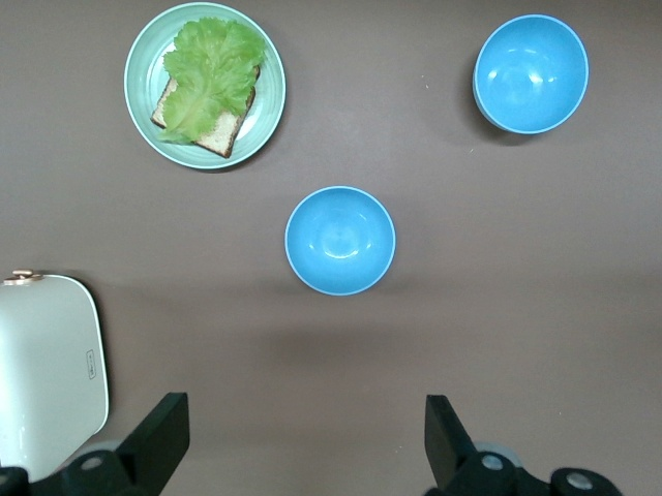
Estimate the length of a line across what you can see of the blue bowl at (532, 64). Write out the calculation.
Actual span ≈ 13.2 cm
Edges: (474, 74), (588, 74)
Apparent span = 588 − 474 = 114 px
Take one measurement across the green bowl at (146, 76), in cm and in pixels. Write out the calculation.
Actual span ≈ 20.4 cm
Edges: (124, 85), (284, 85)
Apparent span = 284 − 124 = 160 px
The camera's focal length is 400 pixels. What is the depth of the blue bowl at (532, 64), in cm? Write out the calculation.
Distance from the camera = focal length × actual span ÷ apparent span = 400 × 13.2 ÷ 114 = 46.3 cm
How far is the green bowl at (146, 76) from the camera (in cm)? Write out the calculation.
Distance from the camera = focal length × actual span ÷ apparent span = 400 × 20.4 ÷ 160 = 51.0 cm
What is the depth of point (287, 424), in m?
0.582
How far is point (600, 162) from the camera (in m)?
0.534
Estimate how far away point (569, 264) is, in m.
0.551
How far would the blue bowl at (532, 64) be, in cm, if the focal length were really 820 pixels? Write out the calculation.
Distance from the camera = focal length × actual span ÷ apparent span = 820 × 13.2 ÷ 114 = 94.9 cm
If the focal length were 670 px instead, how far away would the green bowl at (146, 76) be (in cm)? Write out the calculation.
Distance from the camera = focal length × actual span ÷ apparent span = 670 × 20.4 ÷ 160 = 85.4 cm
